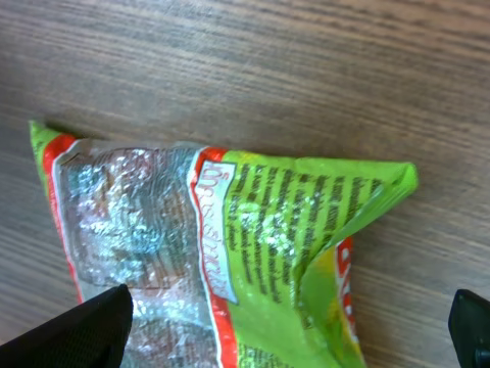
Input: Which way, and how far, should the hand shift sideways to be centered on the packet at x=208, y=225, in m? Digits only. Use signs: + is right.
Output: -0.026
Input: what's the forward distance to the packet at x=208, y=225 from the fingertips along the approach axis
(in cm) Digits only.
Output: 2.0
